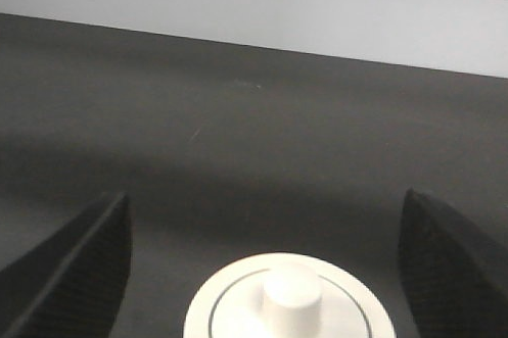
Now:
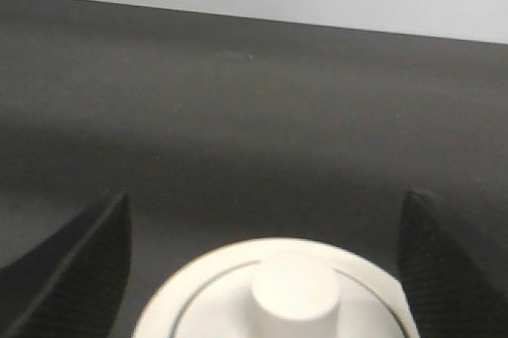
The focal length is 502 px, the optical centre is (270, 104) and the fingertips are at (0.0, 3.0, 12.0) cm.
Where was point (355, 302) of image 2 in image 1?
[334, 299]
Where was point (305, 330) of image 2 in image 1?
[299, 314]
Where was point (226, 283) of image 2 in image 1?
[244, 284]
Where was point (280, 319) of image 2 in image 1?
[282, 306]
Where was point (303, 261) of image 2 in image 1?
[299, 270]
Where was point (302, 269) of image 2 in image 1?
[298, 274]
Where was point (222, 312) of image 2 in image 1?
[242, 304]
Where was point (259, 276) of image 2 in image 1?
[268, 279]
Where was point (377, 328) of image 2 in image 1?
[348, 319]
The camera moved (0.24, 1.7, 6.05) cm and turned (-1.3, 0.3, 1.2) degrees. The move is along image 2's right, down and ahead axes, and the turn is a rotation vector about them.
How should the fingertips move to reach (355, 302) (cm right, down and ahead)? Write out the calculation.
In image 1: (334, 299)
Lens distortion: small
Corrected for the turn = (334, 299) rotated by (1.3, -0.3, -1.2) degrees = (335, 285)
Shift in x = 335 - 355 = -20 px
Pixels from centre = 335 - 270 = 65 px
Depth = (focal length * move right - pixels from centre * move ahead) / shift = (502 * 0.24 - 65 * 6.05) / (-20) = (120.48 - 393.25) / (-20) = -272.77 / (-20) = 13.6 cm
Right of the camera = (x - centre x) * depth / focal length = (355 - 270) * 13.6 / 502 = 2.3 cm
Down from the camera = (y - centre y) * depth / focal length = (302 - 104) * 13.6 / 502 = 5.4 cm
Offset = (right, down, depth) - fingertips = (2.3, 5.4, 13.6) - (0.0, 3.0, 12.0) = (2.3, 2.4, 1.6) cm
Would the fingertips close on that exact spot? no
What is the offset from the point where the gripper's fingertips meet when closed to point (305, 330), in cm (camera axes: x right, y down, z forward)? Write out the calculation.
In image 1: (299, 314)
Lens distortion: small
Corrected for the turn = (299, 314) rotated by (1.3, -0.3, -1.2) degrees = (300, 300)
Shift in y = 300 - 330 = -30 px
Pixels from centre = 300 - 104 = 196 px
Depth = (focal length * move down - pixels from centre * move ahead) / shift = (502 * 1.7 - 196 * 6.05) / (-30) = (853.4 - 1185.8) / (-30) = -332.4 / (-30) = 11.1 cm
Right of the camera = (x - centre x) * depth / focal length = (305 - 270) * 11.1 / 502 = 0.8 cm
Down from the camera = (y - centre y) * depth / focal length = (330 - 104) * 11.1 / 502 = 5.0 cm
Offset = (right, down, depth) - fingertips = (0.8, 5.0, 11.1) - (0.0, 3.0, 12.0) = (0.8, 2.0, -0.9) cm
Would the fingertips close on that exact spot? maybe
